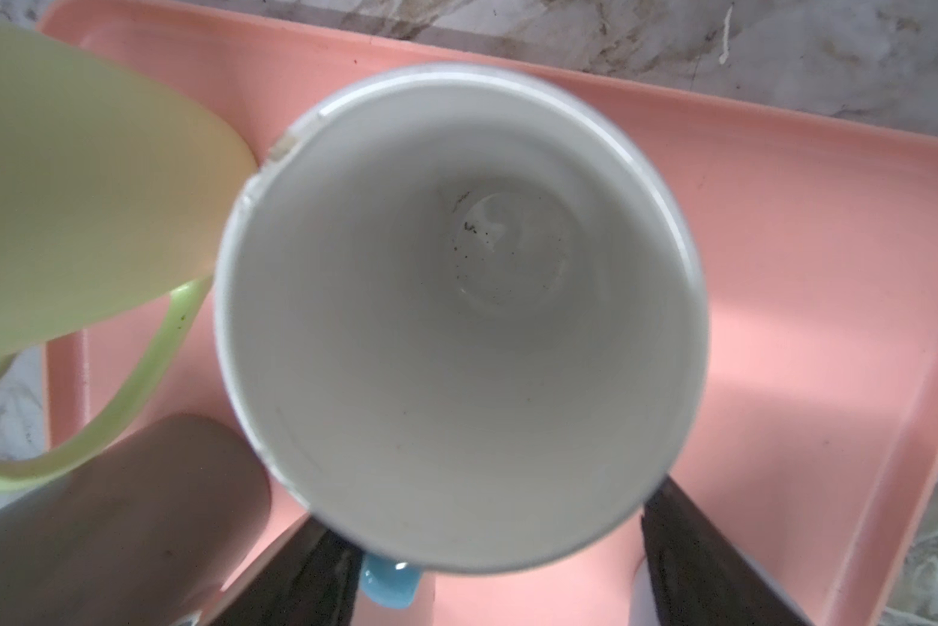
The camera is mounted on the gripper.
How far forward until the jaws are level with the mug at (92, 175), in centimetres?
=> 3.7 centimetres
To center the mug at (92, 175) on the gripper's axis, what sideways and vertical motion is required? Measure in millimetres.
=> left by 100 millimetres, then up by 61 millimetres
